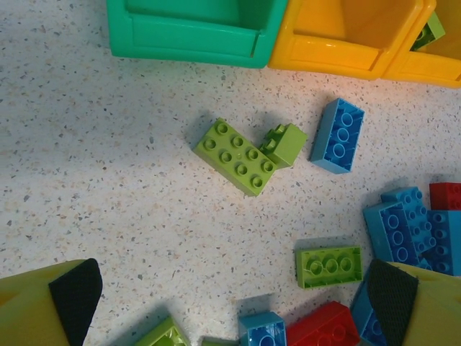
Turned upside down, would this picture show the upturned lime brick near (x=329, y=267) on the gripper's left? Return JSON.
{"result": "yes"}
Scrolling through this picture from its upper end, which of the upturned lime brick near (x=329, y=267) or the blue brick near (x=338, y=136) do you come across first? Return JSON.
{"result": "the blue brick"}
